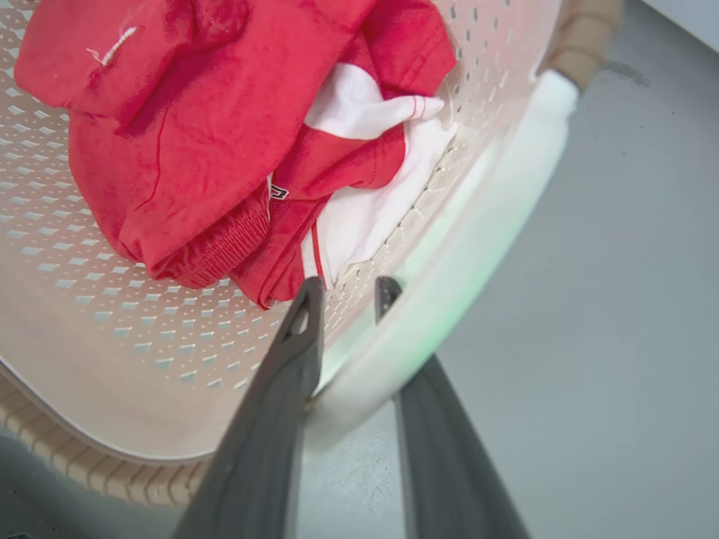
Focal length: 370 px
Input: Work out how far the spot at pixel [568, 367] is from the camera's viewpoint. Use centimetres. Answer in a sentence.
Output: In this image, the depth of the spot at pixel [568, 367] is roughly 24.0 cm.
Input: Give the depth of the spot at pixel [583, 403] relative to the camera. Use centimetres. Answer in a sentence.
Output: From the viewpoint of this photo, the spot at pixel [583, 403] is 24.0 cm away.
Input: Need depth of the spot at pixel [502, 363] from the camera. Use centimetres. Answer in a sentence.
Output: Looking through the camera, the spot at pixel [502, 363] is about 24.1 cm away.
